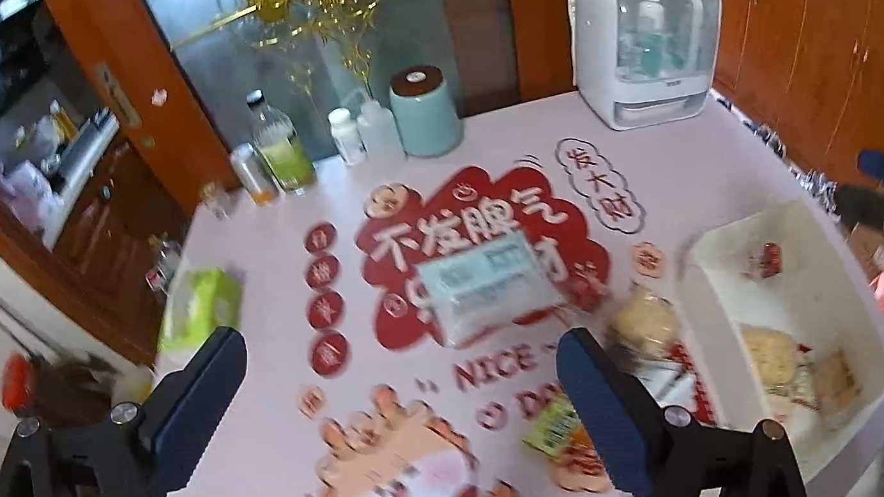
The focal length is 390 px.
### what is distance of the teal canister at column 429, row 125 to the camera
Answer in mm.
629 mm

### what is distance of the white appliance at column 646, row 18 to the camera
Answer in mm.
478 mm

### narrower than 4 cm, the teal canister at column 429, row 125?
no

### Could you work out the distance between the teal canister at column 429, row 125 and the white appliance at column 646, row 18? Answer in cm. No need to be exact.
42 cm

